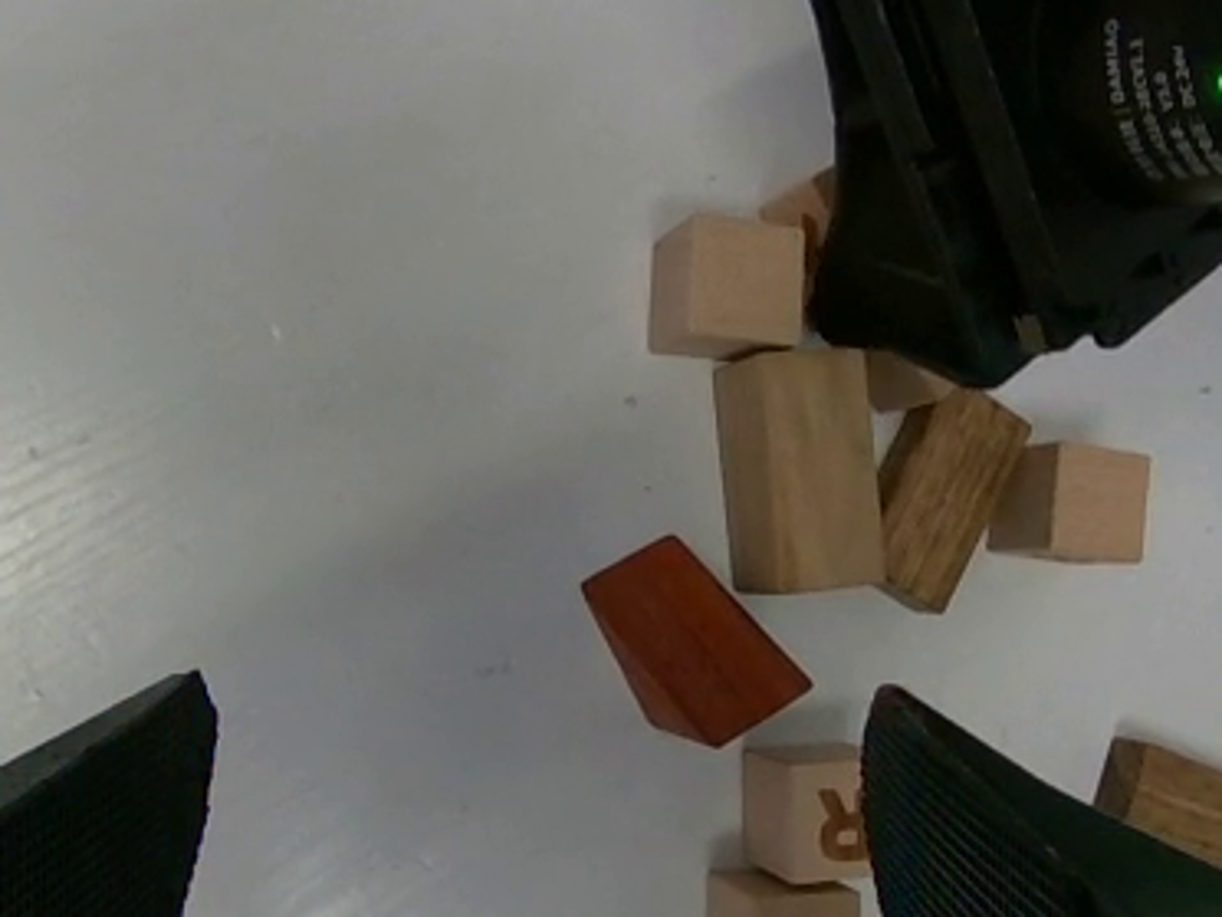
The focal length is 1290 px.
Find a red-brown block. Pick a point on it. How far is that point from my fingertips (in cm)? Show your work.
Where the fingertips would meet: at (528, 703), depth ≈ 14.9 cm
Red-brown block: at (688, 642), depth ≈ 31.4 cm
Ahead = object depth - fingertip depth = 31.4 - 14.9 = 16.5 cm
Right of the fingertips ≈ 3.2 cm
Down from the fingertips ≈ 0.5 cm
Total distance = √(ahead² + right² + down²) = √(16.5² + 3.2² + 0.5²) = 16.8 cm
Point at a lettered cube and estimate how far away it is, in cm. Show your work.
Location: (806, 816)
Opposite edges: (800, 748), (807, 886)
Size in the image = √((807 - 800)² + (886 - 748)²) = 138 px
Real size ≈ 3.4 cm
Distance from the camera = focal length · real size / size in the image = 1290 · 3.4 / 138 = 31.8 cm
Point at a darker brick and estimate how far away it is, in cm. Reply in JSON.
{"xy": [944, 501], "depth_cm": 34.4}
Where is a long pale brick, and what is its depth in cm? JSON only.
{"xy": [799, 465], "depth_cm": 31.5}
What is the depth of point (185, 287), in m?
0.303
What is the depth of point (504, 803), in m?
0.324
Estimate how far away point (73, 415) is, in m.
0.295
